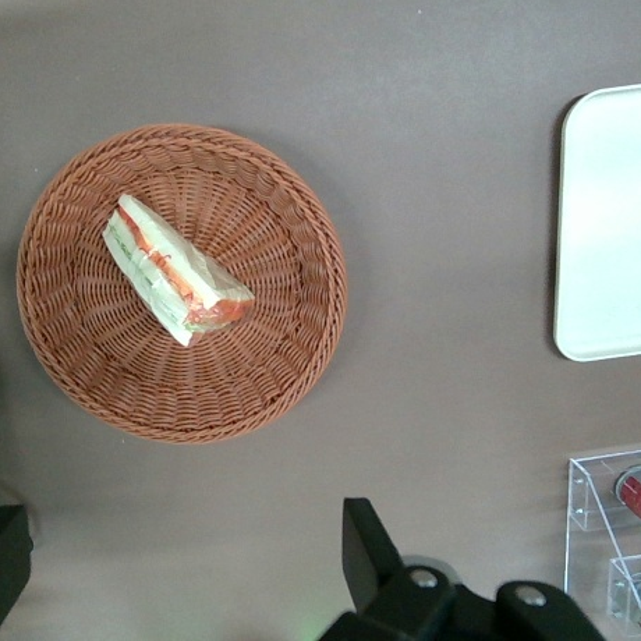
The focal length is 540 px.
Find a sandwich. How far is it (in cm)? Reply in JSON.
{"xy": [173, 269], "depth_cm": 42.5}
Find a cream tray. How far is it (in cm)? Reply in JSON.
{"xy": [634, 223], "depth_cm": 52.6}
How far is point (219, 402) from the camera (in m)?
0.54
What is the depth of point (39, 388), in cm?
56.5
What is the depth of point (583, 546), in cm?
64.5
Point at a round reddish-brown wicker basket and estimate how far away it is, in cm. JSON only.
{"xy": [92, 349], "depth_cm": 53.5}
